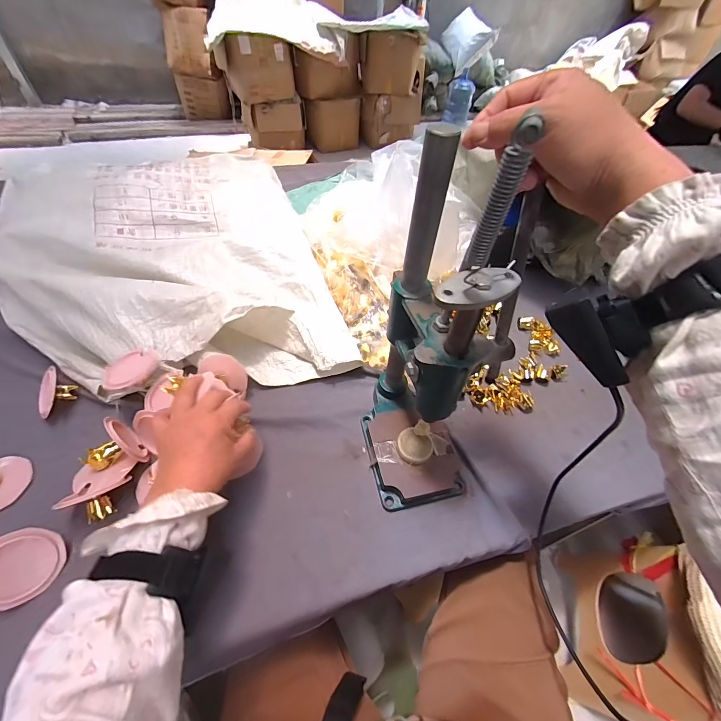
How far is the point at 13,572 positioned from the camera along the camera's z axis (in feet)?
1.142

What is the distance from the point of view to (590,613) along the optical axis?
78.9 centimetres

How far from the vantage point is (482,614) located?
0.441 metres

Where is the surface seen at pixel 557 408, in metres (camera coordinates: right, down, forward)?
(0.324, 0.080, 0.548)

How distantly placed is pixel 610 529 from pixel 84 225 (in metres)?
1.495

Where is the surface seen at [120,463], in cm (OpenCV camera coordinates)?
(-31.3, 13.5, 43.4)

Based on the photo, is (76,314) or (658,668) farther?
(658,668)

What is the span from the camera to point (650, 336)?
215mm

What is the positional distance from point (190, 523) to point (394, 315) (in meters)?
0.304

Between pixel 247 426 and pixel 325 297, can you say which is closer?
pixel 247 426

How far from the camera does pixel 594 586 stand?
0.832 metres

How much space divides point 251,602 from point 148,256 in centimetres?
57.7

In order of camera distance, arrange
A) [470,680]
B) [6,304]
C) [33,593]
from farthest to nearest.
[6,304]
[470,680]
[33,593]

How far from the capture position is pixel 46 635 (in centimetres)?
24.0

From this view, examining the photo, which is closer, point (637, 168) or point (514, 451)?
point (637, 168)

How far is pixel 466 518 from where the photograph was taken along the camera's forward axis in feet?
1.442

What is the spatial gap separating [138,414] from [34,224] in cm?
47.5

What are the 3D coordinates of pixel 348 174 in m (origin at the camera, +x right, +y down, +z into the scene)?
(-0.033, -0.502, 0.900)

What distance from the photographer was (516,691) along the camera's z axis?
1.281 ft

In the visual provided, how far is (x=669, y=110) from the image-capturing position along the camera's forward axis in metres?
1.916

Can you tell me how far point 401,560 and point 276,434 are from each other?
0.237m

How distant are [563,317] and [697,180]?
103 mm

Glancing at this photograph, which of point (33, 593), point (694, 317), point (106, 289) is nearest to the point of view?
point (694, 317)
